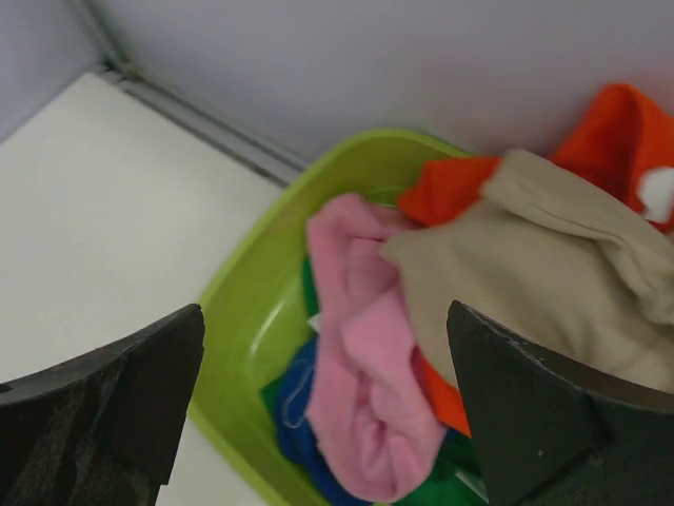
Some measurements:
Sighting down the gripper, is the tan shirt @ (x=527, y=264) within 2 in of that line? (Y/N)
N.
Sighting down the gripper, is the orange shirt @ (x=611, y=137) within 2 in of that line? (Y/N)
N.
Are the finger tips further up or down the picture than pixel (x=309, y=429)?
Up.
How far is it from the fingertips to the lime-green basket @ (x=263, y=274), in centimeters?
20.5
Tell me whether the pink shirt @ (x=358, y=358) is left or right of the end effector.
right
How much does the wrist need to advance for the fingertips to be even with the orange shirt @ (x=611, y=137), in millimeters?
105
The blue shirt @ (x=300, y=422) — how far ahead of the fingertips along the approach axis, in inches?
0.5
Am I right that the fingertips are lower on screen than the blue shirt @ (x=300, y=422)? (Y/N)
N.
